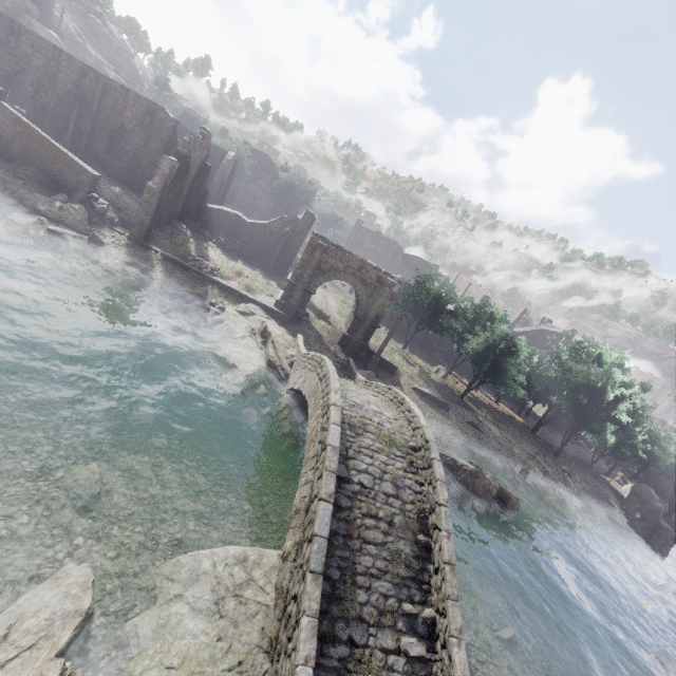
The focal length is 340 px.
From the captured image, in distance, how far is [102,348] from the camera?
1483cm

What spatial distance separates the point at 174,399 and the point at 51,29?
65.7m

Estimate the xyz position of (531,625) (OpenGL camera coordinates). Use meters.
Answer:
(8.10, -12.02, -14.12)

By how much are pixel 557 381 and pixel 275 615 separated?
36320 mm

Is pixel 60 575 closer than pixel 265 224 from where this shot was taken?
Yes

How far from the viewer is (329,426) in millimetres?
9680

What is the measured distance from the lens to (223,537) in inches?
393

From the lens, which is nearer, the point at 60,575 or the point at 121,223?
the point at 60,575

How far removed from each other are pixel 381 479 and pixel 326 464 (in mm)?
2309

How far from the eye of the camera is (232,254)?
30.6 metres

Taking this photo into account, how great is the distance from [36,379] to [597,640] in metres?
26.8

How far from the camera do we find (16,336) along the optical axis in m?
12.8

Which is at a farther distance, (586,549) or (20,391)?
(586,549)

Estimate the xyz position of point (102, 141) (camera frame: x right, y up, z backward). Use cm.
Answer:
(-2009, 1684, -2889)

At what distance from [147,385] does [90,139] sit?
1069 inches

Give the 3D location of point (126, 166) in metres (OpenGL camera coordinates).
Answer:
(-18.66, 15.12, -29.78)

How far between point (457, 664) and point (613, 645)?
16440 millimetres

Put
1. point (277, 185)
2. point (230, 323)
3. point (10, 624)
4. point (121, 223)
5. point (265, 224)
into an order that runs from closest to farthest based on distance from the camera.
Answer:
point (10, 624), point (230, 323), point (121, 223), point (265, 224), point (277, 185)

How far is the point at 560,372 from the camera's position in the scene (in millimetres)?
34562

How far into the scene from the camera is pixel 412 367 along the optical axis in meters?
31.7

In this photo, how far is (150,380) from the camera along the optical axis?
14578 mm

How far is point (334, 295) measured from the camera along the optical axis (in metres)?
42.5

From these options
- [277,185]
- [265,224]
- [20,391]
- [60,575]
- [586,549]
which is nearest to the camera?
[60,575]
